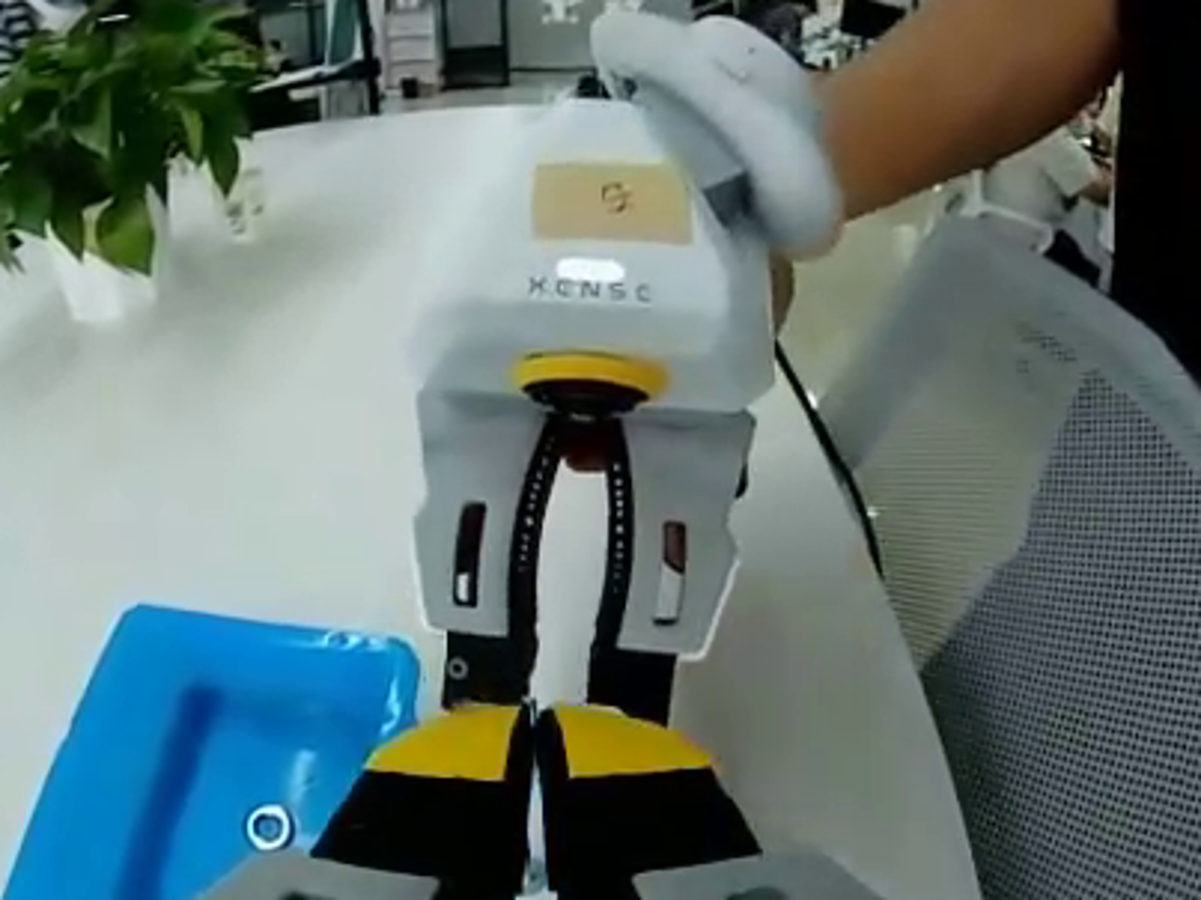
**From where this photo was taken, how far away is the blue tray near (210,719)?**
21.6cm

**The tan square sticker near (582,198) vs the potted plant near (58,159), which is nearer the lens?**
the tan square sticker

